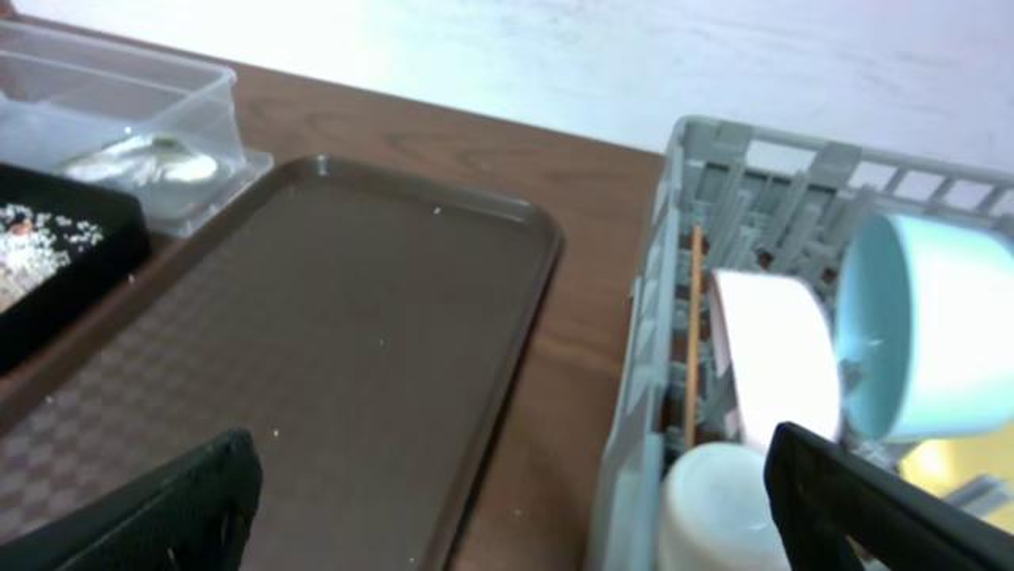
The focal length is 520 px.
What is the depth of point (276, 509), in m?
0.294
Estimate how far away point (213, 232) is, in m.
0.456
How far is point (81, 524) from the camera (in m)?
0.062
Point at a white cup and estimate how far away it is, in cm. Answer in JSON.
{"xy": [924, 311], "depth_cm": 21.6}
